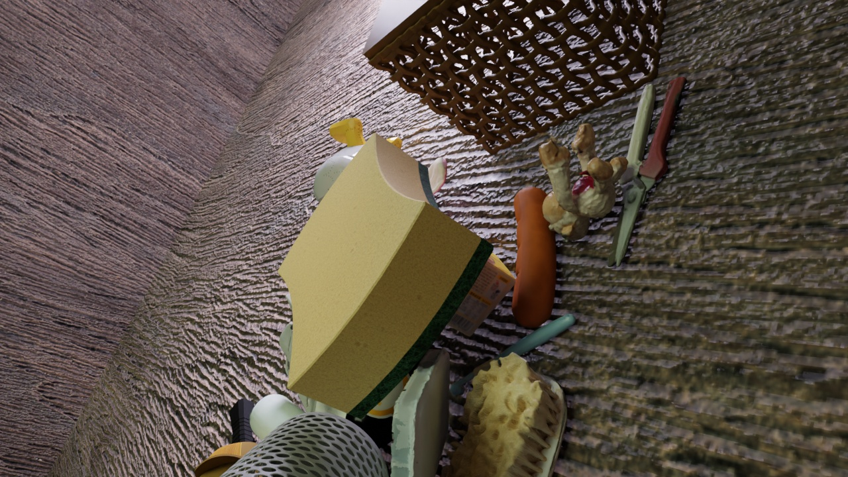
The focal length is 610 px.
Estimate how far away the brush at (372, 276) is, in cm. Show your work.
Opposite edges: (422, 184), (287, 387)
Real span across the view: about 23.9 cm
Span in the image = sqrt((422 - 287)^2 + (387 - 184)^2) = 244 px
Depth = focal length * real span / span in the image = 610 * 23.9 / 244 = 59.8 cm
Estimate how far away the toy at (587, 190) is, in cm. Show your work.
Opposite edges: (582, 123), (582, 237)
Real span across the view: about 10.7 cm
Span in the image = 237 - 123 = 114 px
Depth = focal length * real span / span in the image = 610 * 10.7 / 114 = 57.3 cm
